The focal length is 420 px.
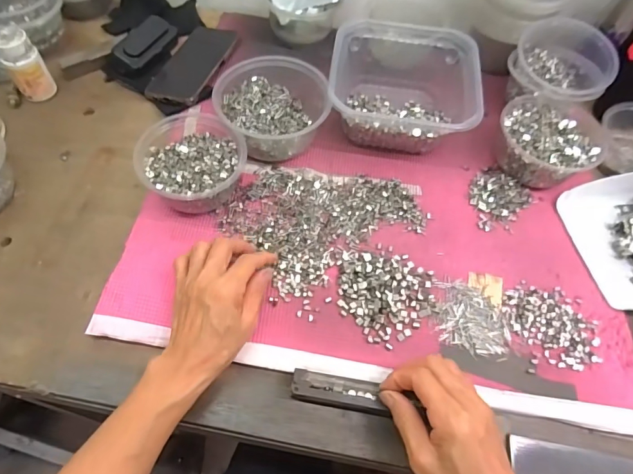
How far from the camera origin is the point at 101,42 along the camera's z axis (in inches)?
23.09

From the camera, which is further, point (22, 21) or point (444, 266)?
point (22, 21)

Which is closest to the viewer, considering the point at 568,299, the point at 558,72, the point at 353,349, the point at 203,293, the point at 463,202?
the point at 203,293

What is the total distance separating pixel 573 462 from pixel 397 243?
0.247 m

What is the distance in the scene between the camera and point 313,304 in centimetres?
42.3

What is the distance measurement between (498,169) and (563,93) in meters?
0.136

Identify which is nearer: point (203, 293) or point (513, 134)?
point (203, 293)

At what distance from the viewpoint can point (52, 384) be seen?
0.371 metres

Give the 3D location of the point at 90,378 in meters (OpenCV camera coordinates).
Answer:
(-0.211, 0.132, 0.377)

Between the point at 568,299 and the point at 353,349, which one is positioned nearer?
the point at 353,349

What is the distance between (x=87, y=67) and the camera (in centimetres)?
56.9

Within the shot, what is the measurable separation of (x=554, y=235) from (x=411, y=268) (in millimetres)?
177

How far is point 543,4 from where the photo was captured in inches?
20.97

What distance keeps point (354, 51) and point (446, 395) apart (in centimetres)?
43.2

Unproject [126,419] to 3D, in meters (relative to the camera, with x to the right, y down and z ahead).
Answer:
(-0.151, 0.145, 0.324)

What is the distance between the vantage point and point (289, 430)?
37.1cm

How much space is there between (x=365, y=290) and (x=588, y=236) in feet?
0.887

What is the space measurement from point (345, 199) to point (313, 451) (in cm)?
26.2

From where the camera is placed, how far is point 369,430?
384 millimetres

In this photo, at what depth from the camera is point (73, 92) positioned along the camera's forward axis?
1.837ft

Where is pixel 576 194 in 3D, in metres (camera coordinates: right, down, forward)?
(0.298, -0.048, 0.505)

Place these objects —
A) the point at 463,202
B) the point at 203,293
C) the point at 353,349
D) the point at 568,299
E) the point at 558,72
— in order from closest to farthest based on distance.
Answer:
the point at 203,293 → the point at 353,349 → the point at 568,299 → the point at 463,202 → the point at 558,72

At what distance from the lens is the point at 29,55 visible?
0.501 metres
